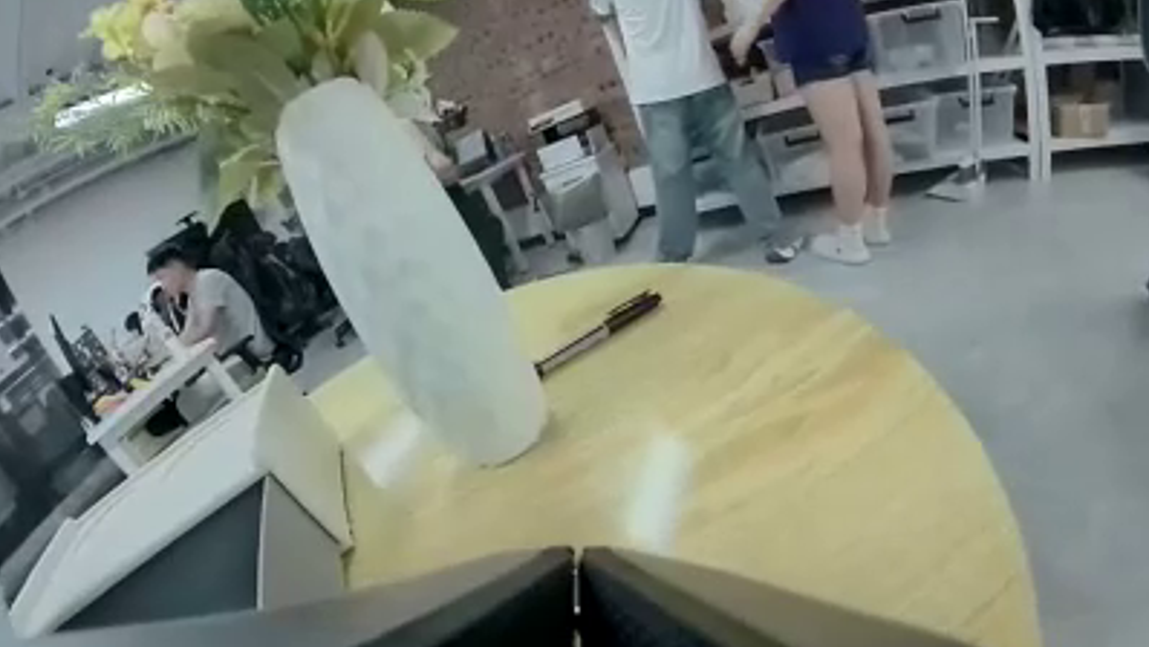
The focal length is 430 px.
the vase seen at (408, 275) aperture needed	7 cm
